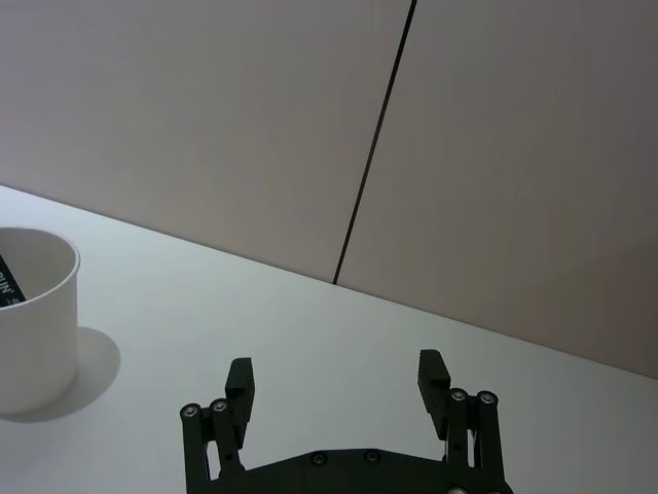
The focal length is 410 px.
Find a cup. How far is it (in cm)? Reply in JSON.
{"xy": [34, 318], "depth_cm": 24.3}
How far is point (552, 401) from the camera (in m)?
0.417
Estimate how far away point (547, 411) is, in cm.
40.6
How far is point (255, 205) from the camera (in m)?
0.459
